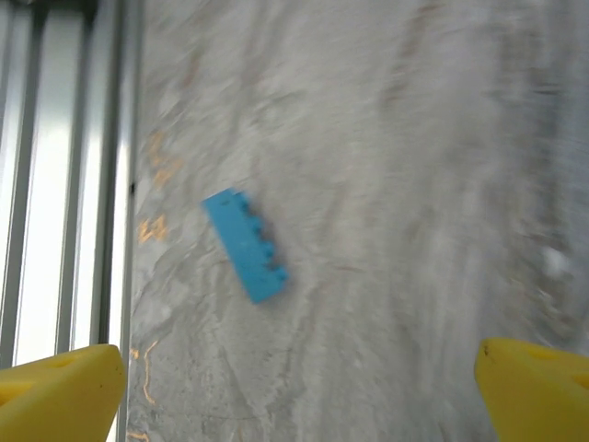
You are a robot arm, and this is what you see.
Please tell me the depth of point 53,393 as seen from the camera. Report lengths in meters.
That's 0.068 meters.

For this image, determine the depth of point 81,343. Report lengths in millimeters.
Depth: 202 millimeters.

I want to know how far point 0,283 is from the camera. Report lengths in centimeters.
20.1 centimeters, roughly.

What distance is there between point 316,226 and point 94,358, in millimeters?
Close to 169 millimeters.

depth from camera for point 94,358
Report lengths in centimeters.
Its depth is about 8.2 centimeters.

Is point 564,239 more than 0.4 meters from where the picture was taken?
nope

